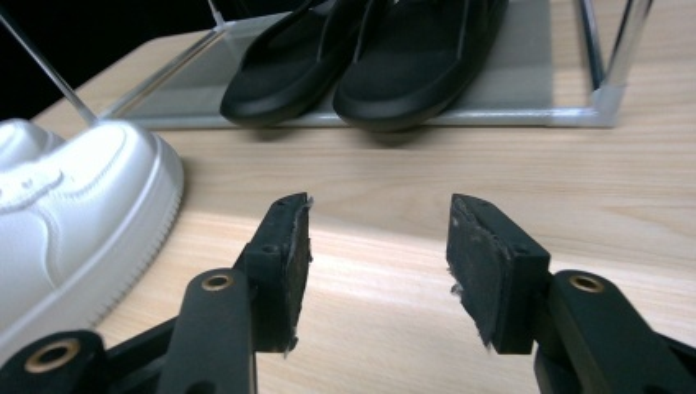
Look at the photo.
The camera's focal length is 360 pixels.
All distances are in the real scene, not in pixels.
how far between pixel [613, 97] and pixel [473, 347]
About 157 mm.
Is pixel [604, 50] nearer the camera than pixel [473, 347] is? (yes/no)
No.
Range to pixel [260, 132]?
About 306 mm.
